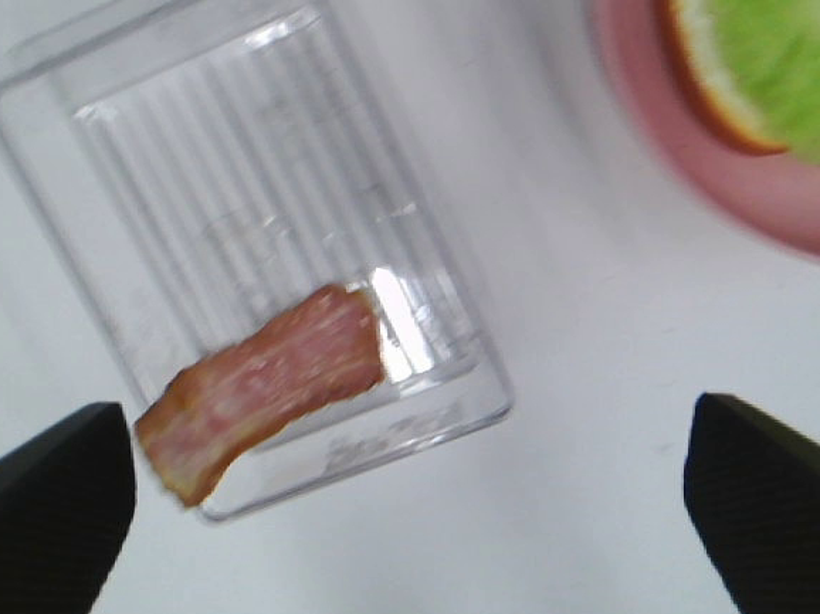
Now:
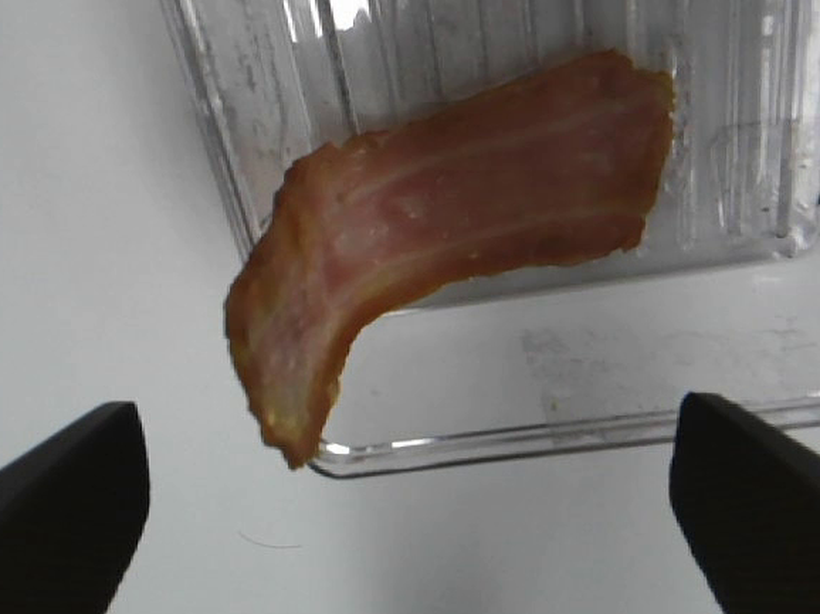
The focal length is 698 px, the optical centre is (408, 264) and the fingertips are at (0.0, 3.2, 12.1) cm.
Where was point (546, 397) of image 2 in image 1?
[330, 463]
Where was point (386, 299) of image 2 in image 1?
[252, 437]
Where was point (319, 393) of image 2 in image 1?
[205, 479]
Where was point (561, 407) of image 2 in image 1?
[336, 465]
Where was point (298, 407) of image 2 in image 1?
[188, 479]
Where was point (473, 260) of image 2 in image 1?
[298, 406]
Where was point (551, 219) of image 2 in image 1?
[330, 375]
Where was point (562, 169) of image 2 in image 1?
[329, 347]
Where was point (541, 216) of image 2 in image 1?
[325, 375]
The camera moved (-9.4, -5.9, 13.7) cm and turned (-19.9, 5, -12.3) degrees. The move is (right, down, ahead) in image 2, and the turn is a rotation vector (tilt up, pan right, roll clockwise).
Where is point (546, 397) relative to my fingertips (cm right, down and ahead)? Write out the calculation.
Match in image 1: (330, 463)
Lens distortion: small
With the camera's turn undone = (330, 463) rotated by (19.9, -5, 12.3) degrees = (257, 191)
Shift in x = 257 - 546 = -289 px
Pixels from centre = 257 - 408 = -151 px
Depth = (focal length · move right - pixels from centre · move ahead) / shift = (698 · (-9.4) - (-151) · 13.7) / (-289) = (-6561.2 - (-2068.7)) / (-289) = -4492.5 / (-289) = 15.5 cm
Right of the camera = (x - centre x) · depth / focal length = (546 - 408) · 15.5 / 698 = 3.1 cm
Down from the camera = (y - centre y) · depth / focal length = (397 - 264) · 15.5 / 698 = 3.0 cm
Offset = (right, down, depth) - fingertips = (3.1, 3.0, 15.5) - (0.0, 3.2, 12.1) = (3.1, -0.2, 3.4) cm
Between the fingers? no
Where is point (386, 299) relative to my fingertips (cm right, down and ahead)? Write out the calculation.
Match in image 1: (252, 437)
Lens distortion: small
With the camera's turn undone = (252, 437) rotated by (19.9, -5, 12.3) degrees = (182, 150)
Shift in x = 182 - 386 = -204 px
Pixels from centre = 182 - 408 = -226 px
Depth = (focal length · move right - pixels from centre · move ahead) / shift = (698 · (-9.4) - (-226) · 13.7) / (-204) = (-6561.2 - (-3096.2)) / (-204) = -3465 / (-204) = 17.0 cm
Right of the camera = (x - centre x) · depth / focal length = (386 - 408) · 17.0 / 698 = -0.5 cm
Down from the camera = (y - centre y) · depth / focal length = (299 - 264) · 17.0 / 698 = 0.9 cm
Offset = (right, down, depth) - fingertips = (-0.5, 0.9, 17.0) - (0.0, 3.2, 12.1) = (-0.5, -2.3, 4.9) cm
Between the fingers? no
